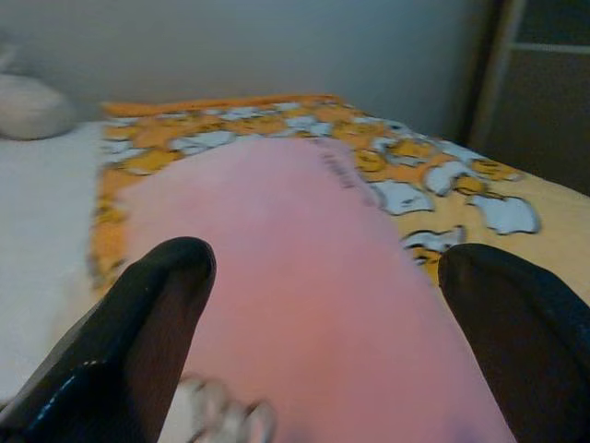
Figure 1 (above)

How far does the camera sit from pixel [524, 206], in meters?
0.614
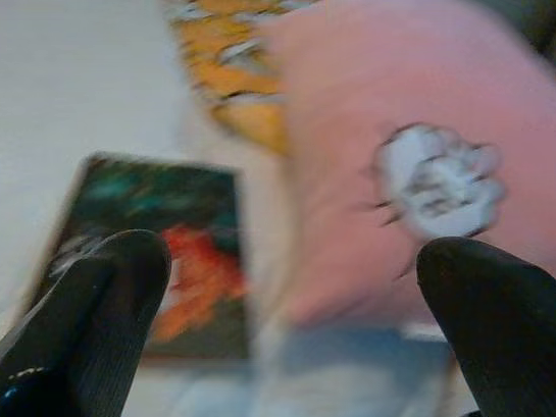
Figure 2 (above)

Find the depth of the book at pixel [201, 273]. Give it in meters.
0.296
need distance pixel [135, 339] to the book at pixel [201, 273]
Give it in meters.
0.217
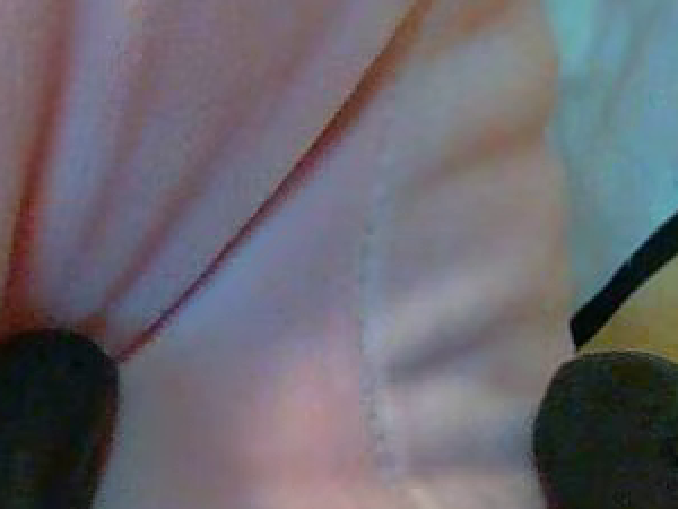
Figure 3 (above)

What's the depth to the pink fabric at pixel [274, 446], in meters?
0.101
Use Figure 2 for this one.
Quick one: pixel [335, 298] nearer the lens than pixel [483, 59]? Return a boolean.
true
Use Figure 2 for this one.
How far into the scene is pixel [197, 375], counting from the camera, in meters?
0.253
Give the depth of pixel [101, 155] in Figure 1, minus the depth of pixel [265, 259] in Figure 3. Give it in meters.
0.726
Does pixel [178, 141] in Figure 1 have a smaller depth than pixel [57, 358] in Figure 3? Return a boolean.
false
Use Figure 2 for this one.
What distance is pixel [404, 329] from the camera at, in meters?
0.247
